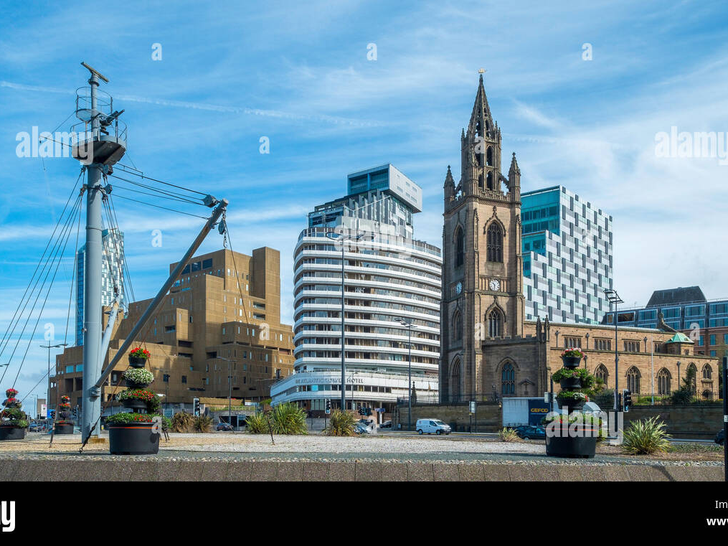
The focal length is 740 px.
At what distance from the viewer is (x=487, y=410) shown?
231 ft

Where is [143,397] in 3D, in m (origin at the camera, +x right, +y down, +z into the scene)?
(-5.64, 3.17, 18.95)

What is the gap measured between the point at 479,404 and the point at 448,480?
2281 inches

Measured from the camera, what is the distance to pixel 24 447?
23.5m

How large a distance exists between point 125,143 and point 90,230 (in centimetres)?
366

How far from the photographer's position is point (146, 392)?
1901cm

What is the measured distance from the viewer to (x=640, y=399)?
76.0m

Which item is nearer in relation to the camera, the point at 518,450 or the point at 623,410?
the point at 518,450

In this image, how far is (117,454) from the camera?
18090 mm

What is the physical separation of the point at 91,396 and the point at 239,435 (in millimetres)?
8878

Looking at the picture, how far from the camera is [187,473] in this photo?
14.9m

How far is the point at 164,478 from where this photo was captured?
14.9 metres

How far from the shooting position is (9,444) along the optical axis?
26248 millimetres

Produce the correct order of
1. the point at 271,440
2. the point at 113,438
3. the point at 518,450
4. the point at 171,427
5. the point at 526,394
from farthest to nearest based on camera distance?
the point at 526,394, the point at 171,427, the point at 271,440, the point at 518,450, the point at 113,438

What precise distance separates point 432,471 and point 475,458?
13.3 ft

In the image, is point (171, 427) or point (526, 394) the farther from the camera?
point (526, 394)

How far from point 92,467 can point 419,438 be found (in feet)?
88.9

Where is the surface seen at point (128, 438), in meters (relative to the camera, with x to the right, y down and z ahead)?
(-5.71, 4.01, 18.04)

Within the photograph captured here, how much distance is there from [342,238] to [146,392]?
41.9m

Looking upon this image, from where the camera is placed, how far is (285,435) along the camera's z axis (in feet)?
114
